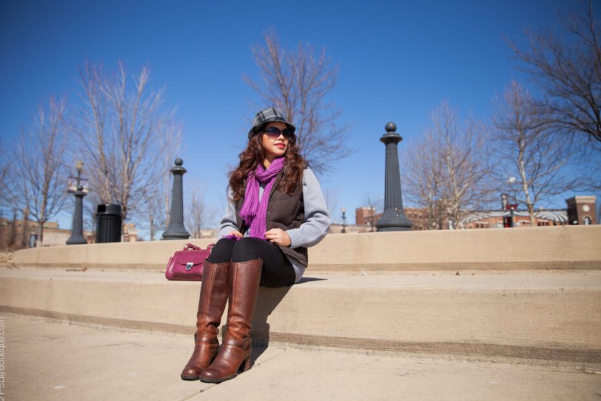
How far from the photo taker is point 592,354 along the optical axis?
5.72ft

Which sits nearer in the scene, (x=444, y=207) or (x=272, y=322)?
(x=272, y=322)

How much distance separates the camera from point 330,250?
5007mm

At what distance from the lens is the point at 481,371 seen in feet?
6.03

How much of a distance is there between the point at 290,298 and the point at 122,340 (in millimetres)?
1527

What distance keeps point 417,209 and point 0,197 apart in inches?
1066

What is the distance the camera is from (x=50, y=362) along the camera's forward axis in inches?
90.5

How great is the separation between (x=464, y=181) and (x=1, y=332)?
22.4 meters

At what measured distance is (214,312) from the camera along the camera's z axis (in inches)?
82.1

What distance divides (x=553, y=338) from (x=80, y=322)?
3.92m

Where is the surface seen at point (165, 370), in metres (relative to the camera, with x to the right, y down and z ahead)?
(-0.80, 1.01, 2.07)

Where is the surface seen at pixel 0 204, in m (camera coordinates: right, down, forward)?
(-18.72, 0.22, 21.77)

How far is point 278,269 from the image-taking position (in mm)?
2286

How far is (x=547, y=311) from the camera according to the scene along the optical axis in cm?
182

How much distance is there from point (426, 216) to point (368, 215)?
20204mm

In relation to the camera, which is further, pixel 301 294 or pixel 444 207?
pixel 444 207

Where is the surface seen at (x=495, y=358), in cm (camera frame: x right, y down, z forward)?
(108, 87, 192)

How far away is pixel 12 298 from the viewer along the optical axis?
4.14 meters

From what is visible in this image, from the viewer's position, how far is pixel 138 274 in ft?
18.3

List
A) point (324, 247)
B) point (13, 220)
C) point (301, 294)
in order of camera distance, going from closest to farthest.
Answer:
point (301, 294) → point (324, 247) → point (13, 220)

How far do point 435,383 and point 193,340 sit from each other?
186 centimetres

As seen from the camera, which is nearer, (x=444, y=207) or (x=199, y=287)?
(x=199, y=287)

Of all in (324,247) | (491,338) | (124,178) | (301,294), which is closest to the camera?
(491,338)
